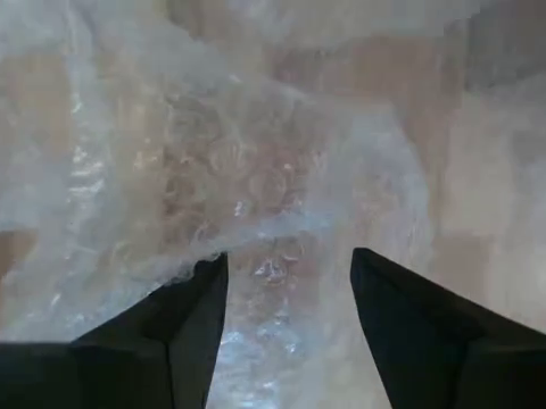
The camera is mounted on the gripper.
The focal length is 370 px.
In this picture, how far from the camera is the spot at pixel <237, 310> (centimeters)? 12.9 centimeters
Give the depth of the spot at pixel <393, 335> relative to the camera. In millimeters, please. 83 millimeters
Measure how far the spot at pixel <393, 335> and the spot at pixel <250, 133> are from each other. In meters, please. 0.080 meters
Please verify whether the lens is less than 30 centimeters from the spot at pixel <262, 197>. yes
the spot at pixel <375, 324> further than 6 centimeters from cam yes
